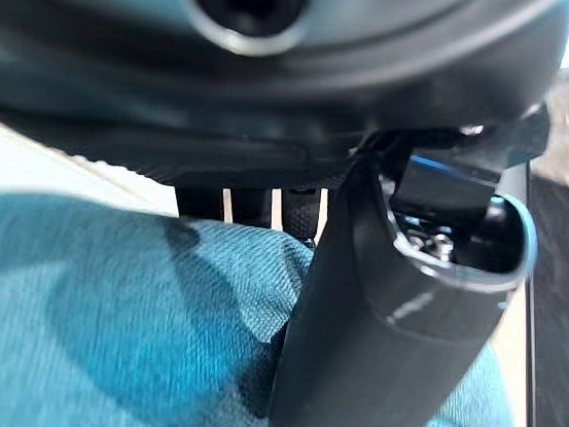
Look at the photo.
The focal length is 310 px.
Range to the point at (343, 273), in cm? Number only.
6.1

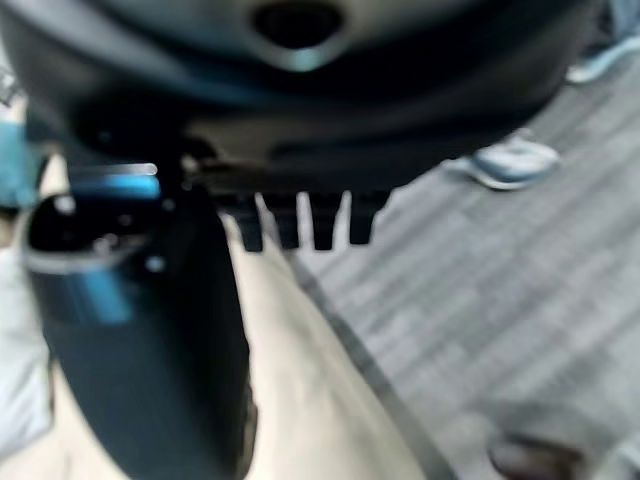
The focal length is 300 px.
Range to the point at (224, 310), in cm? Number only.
6.3

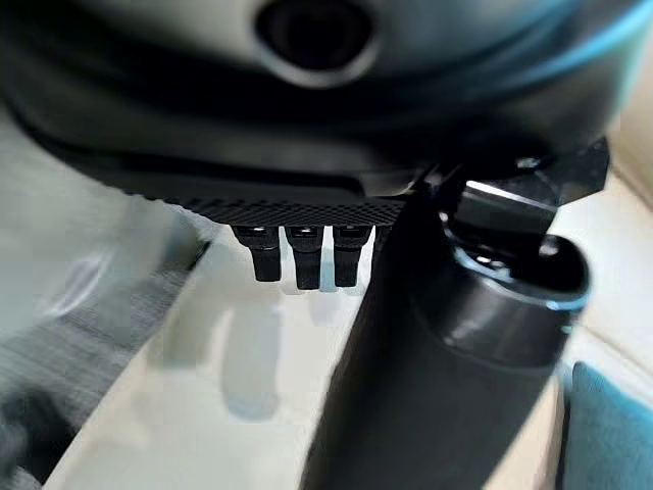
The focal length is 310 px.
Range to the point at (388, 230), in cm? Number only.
9.5

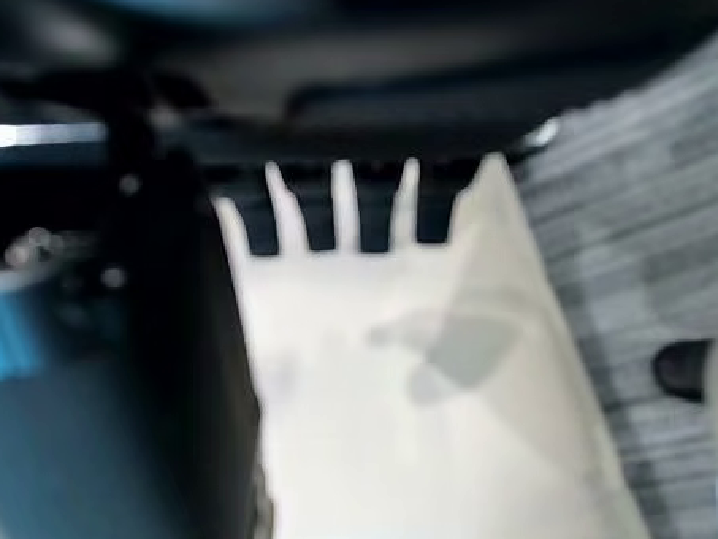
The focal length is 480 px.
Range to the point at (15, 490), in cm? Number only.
5.6

